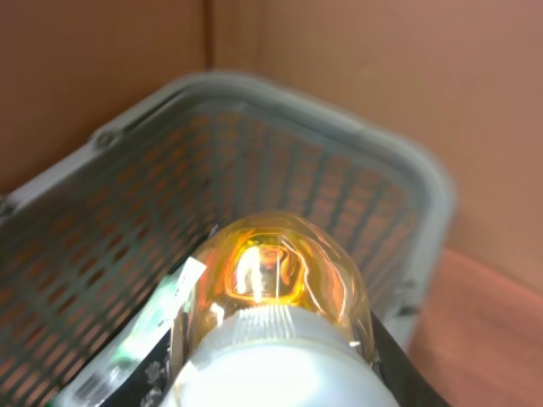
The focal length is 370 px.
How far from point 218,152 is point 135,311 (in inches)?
8.85

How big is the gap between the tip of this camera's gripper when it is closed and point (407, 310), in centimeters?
17.3

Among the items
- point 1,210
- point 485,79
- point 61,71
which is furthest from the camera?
point 485,79

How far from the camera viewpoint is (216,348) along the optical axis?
70mm

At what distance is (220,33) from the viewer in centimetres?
54.1

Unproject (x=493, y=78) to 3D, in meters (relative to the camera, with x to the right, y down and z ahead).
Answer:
(0.267, -0.150, 0.432)

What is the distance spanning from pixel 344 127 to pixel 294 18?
0.253 meters

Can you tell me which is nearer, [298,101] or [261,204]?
[298,101]

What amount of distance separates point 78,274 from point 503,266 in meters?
0.620

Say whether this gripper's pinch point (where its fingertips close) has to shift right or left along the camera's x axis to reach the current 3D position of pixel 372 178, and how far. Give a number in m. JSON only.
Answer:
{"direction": "right", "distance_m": 0.103}

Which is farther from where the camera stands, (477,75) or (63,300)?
(477,75)

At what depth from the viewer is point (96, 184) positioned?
33.1cm

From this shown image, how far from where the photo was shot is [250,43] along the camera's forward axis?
0.595 meters

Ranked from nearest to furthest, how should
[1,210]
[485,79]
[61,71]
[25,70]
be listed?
[1,210]
[25,70]
[61,71]
[485,79]

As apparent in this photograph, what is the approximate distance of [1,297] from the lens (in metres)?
0.290

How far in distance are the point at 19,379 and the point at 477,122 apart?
0.588 metres

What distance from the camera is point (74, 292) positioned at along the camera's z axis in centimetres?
35.8

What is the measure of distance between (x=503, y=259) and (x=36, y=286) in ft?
2.107

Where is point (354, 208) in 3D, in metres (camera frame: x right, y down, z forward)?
(0.093, 0.006, 0.411)

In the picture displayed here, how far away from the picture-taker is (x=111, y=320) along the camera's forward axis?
424 mm

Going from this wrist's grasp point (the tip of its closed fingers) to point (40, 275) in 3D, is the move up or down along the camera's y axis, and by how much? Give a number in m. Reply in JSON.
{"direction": "down", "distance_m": 0.027}

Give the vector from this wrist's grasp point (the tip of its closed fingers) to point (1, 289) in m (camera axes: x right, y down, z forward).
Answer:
(-0.211, 0.033, 0.192)

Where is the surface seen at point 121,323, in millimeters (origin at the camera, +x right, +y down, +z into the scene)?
(-180, 145, 443)

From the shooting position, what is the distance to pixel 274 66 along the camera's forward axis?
1.979ft

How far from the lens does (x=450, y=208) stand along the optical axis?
0.305 metres

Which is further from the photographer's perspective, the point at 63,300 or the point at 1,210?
the point at 63,300

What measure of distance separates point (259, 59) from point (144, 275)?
0.390 meters
